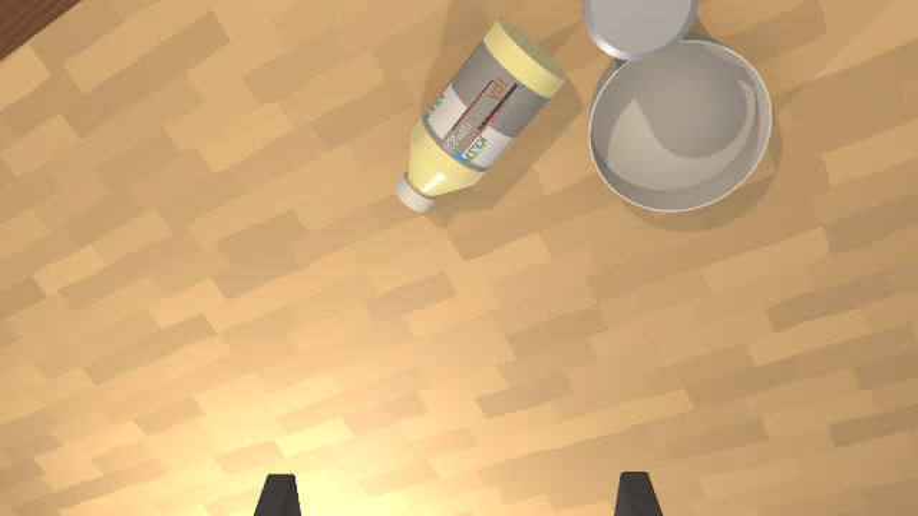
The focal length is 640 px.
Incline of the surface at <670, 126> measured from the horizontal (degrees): 0
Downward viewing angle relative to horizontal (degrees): 61
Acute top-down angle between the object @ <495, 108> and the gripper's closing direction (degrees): 52
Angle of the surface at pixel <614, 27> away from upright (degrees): 90
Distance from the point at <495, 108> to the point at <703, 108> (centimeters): 15
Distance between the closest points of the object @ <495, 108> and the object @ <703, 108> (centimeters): 2
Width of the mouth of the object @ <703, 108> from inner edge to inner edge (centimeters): 11
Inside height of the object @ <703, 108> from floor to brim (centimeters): 4
